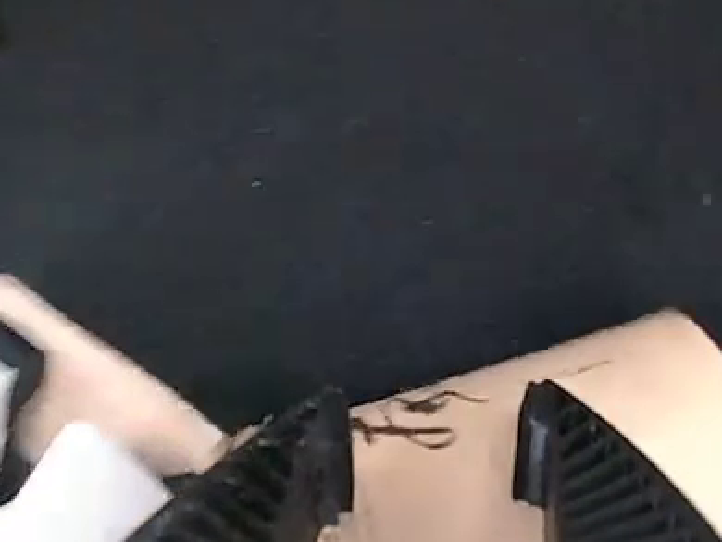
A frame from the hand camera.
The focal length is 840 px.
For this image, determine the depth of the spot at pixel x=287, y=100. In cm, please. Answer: 15.8cm.
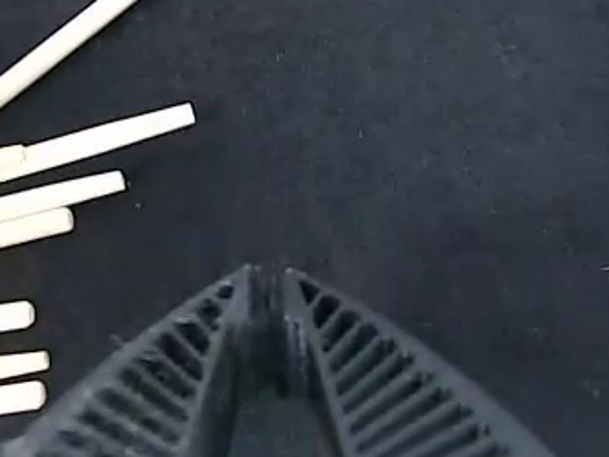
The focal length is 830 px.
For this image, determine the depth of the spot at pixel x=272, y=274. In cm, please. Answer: 18.4cm.
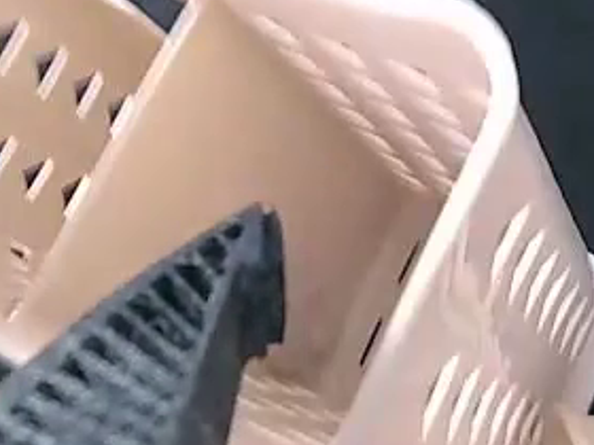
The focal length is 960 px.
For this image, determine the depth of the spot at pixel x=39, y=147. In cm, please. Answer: 24.7cm.
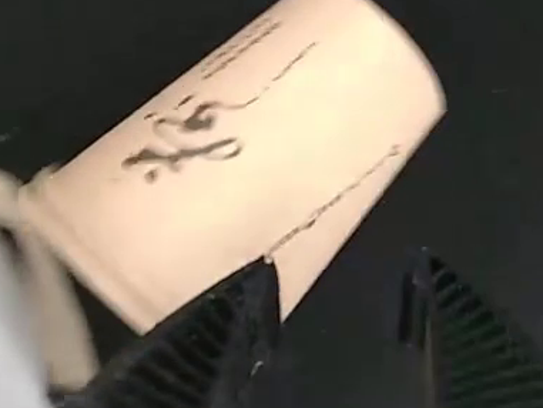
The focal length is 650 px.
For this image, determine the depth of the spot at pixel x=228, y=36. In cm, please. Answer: 19.0cm.
